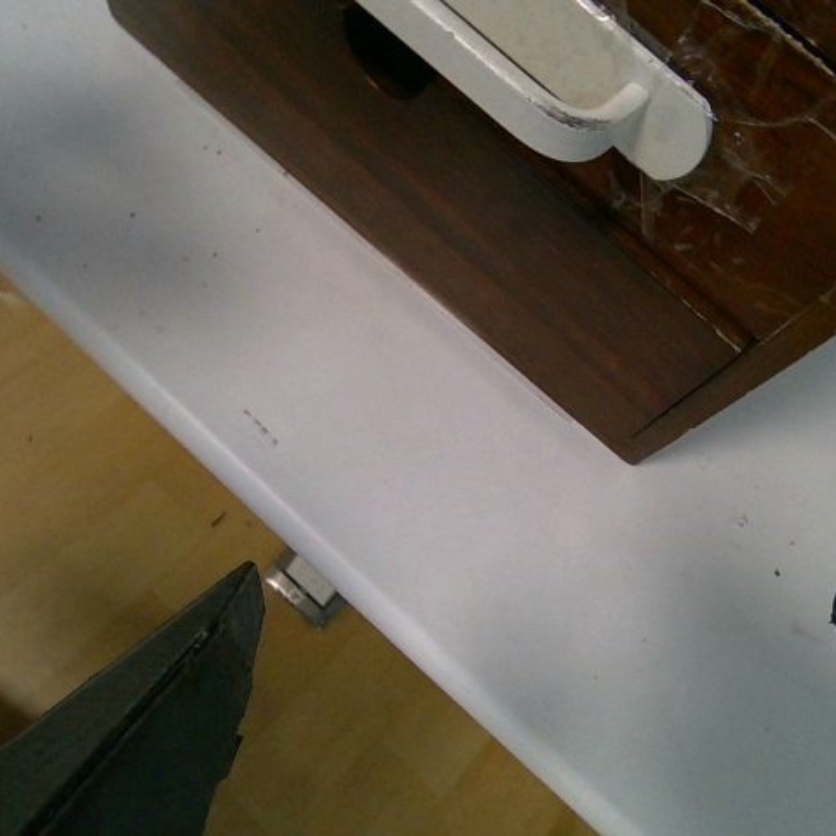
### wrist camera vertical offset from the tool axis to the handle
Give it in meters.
up 0.048

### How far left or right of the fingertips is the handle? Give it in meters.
right 0.040

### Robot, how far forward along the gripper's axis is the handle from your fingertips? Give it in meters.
0.130

